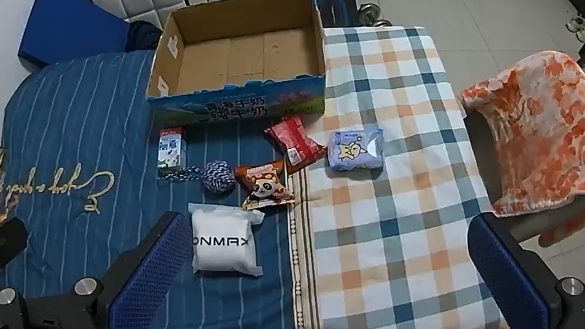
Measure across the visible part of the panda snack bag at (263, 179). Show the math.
Physical span ≈ 6.9 cm
Opposite edges: (261, 165), (268, 206)
Apparent span = √((268 - 261)² + (206 - 165)²) = 42 px
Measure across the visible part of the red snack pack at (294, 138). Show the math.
Physical span ≈ 9.3 cm
Opposite edges: (283, 120), (309, 164)
Apparent span = √((309 - 283)² + (164 - 120)²) = 51 px
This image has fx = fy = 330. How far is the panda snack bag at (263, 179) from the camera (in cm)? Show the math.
Depth = focal length · physical span / apparent span = 330 · 6.9 / 42 = 54.2 cm
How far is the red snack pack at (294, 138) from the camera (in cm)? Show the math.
Depth = focal length · physical span / apparent span = 330 · 9.3 / 51 = 60.2 cm
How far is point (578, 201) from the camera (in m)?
0.517
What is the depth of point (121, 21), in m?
1.028
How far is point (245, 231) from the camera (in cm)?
47.9
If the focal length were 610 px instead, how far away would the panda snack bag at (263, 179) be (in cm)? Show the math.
Depth = focal length · physical span / apparent span = 610 · 6.9 / 42 = 100.2 cm
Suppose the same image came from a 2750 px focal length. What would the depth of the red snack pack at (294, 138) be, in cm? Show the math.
Depth = focal length · physical span / apparent span = 2750 · 9.3 / 51 = 501.5 cm
